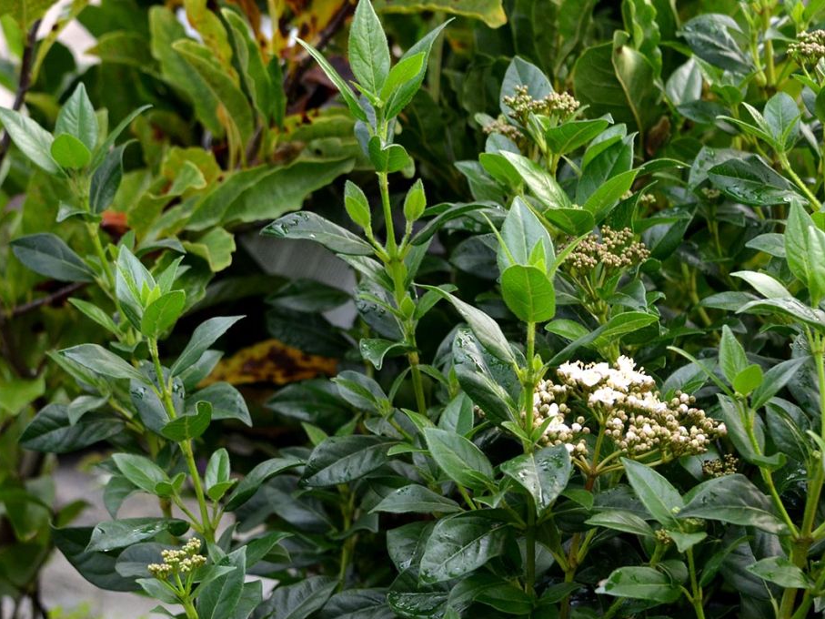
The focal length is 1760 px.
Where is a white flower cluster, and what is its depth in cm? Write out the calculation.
Pixel: (621, 412)
Edges: (536, 393), (724, 432)
Size in the image = sqrt((724 - 536)^2 + (432 - 393)^2) = 192 px
True size: about 7.7 cm
Distance = focal length * true size / size in the image = 1760 * 7.7 / 192 = 70.6 cm
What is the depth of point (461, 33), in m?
1.170
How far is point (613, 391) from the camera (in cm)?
70.0
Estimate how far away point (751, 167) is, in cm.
79.2
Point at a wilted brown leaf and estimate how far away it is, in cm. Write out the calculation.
Pixel: (271, 365)
Edges: (213, 370), (335, 362)
Size in the image = sqrt((335 - 213)^2 + (370 - 362)^2) = 122 px
True size: about 7.7 cm
Distance = focal length * true size / size in the image = 1760 * 7.7 / 122 = 111.1 cm
